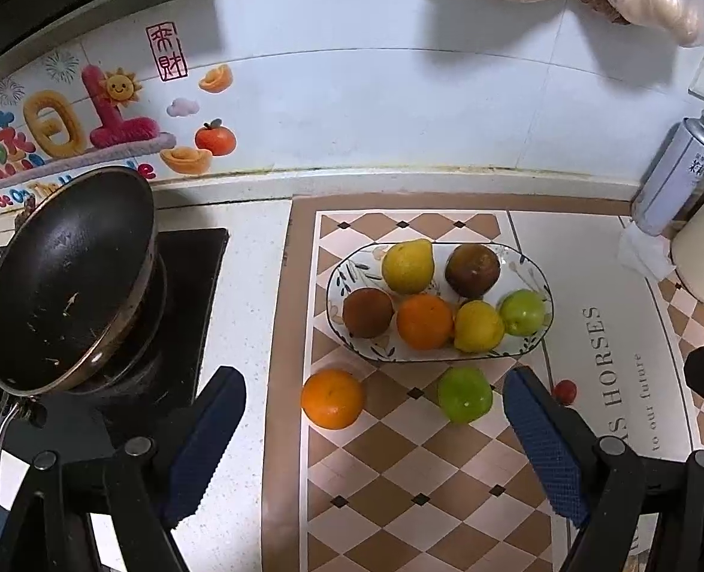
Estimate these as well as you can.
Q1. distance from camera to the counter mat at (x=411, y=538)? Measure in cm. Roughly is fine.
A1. 31 cm.

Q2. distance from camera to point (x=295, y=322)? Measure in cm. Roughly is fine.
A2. 44 cm.

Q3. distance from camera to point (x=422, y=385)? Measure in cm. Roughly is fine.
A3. 40 cm.

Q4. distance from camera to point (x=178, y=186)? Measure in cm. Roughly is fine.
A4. 53 cm.

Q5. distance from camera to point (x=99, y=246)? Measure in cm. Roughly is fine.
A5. 43 cm.

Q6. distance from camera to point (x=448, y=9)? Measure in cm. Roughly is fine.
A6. 30 cm.

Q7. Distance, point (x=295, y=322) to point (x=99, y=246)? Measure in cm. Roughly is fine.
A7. 30 cm.

